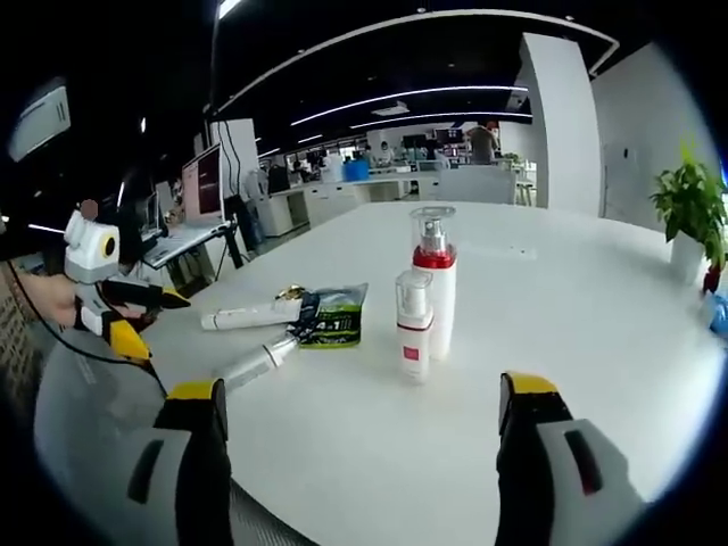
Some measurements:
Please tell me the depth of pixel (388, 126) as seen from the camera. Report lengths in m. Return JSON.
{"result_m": 4.82}
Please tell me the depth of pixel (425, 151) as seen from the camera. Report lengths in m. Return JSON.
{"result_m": 4.44}
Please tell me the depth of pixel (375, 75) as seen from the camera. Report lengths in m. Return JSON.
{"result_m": 3.08}
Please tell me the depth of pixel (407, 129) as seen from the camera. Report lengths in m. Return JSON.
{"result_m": 4.67}
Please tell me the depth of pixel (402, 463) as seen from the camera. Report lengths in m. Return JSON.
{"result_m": 0.15}
